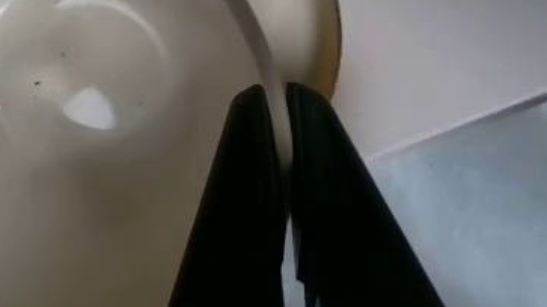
* **the point at [440, 191] distance from lens:** 24.0 in.
* **the point at [457, 220]–the point at [464, 36] distance:** 16.7 in.
* **the point at [439, 193] rearward offset from the point at [464, 36]:** 15.3 in.
* **the point at [501, 18] depth (from camera):** 8.5 in.
* **the point at [422, 220] to the point at [501, 18] dist:** 16.9 in.
* **estimated depth of the point at [457, 220]:** 23.8 in.
* **measured distance the point at [439, 193] to the point at [511, 197]:** 3.0 in.
